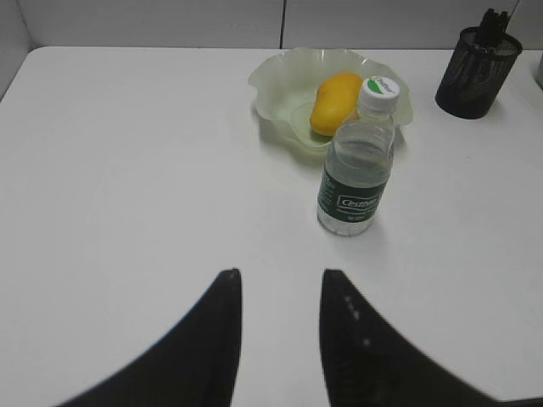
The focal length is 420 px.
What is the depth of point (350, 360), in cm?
8.0
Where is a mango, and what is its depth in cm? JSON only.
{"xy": [338, 92], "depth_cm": 53.5}
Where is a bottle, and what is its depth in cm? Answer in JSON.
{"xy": [361, 153], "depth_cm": 36.4}
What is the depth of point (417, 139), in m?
0.57
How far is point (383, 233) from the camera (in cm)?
45.0
